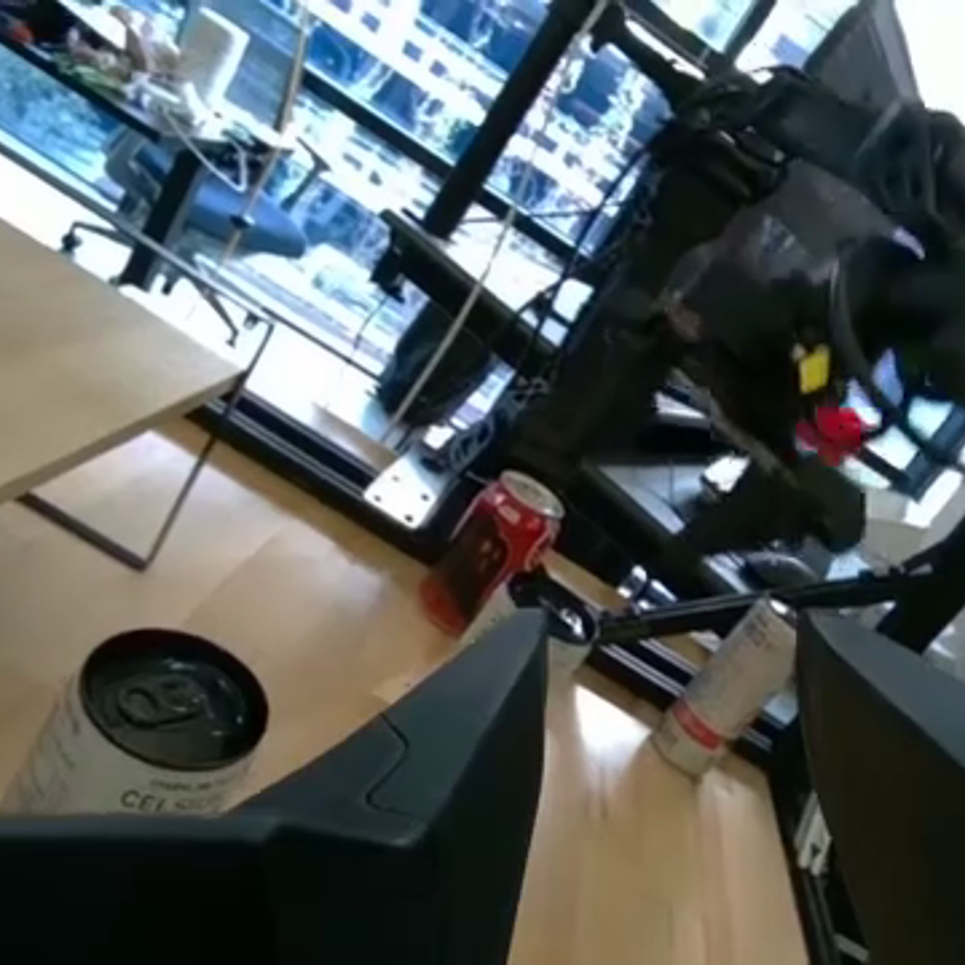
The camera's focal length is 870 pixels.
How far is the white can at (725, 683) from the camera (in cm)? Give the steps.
True size ≈ 5.1 cm
Edges: (705, 666), (756, 709)
Size in the image = √((756 − 705)² + (709 − 666)²) = 67 px
Depth = focal length × true size / size in the image = 870 × 5.1 / 67 = 66.2 cm
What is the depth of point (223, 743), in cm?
24.8
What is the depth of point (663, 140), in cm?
64.4
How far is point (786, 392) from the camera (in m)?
0.447
